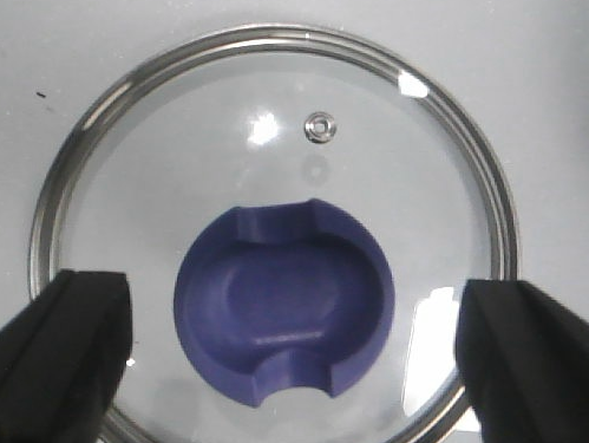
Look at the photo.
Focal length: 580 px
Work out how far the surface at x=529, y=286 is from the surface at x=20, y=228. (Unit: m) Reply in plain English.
Somewhere around 0.179 m.
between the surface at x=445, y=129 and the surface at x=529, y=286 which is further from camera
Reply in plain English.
The surface at x=445, y=129 is the farther one.
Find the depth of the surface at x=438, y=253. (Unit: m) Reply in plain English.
The surface at x=438, y=253 sits about 0.223 m away.
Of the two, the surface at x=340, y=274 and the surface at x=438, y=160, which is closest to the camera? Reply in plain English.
The surface at x=340, y=274.
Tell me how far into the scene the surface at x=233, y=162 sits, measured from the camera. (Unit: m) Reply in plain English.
About 0.215 m.
